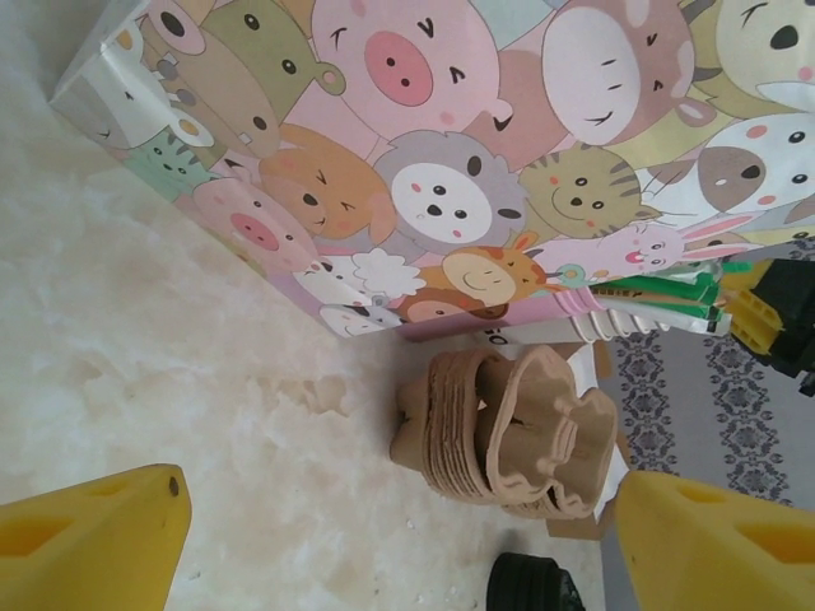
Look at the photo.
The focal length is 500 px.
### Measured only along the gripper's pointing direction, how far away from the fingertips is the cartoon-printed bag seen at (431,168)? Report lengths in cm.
13.4

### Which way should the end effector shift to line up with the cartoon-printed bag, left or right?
right

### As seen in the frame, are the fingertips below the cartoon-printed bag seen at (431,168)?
yes

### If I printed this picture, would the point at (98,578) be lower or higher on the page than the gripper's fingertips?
lower

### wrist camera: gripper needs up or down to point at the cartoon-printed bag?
up

